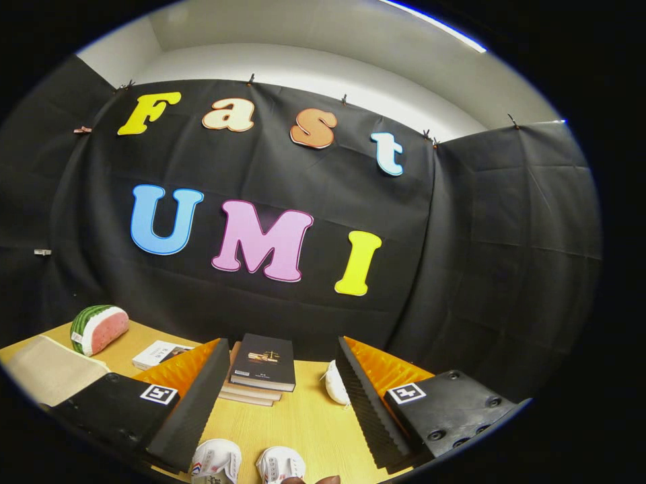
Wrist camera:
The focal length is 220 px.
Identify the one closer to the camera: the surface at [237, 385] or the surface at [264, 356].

the surface at [237, 385]

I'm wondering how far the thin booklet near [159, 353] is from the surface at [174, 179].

0.770 m

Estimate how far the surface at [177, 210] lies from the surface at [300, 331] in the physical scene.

0.782 m

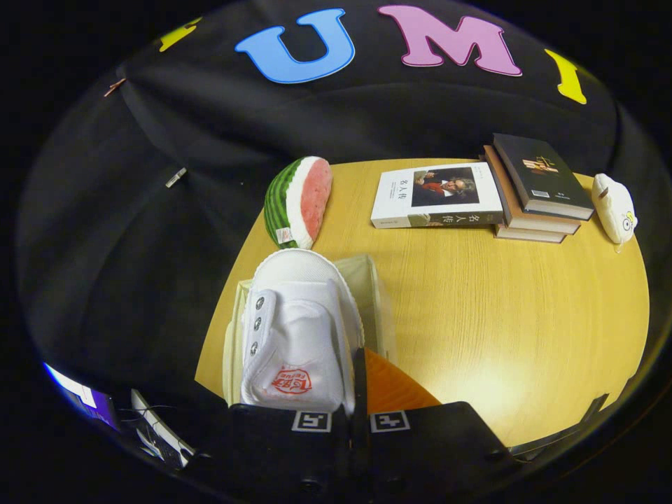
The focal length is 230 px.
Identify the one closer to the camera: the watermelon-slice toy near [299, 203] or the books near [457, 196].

the books

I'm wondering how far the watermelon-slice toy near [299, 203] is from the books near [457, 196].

0.330 m

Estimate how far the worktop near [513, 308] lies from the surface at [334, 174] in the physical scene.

0.639 m

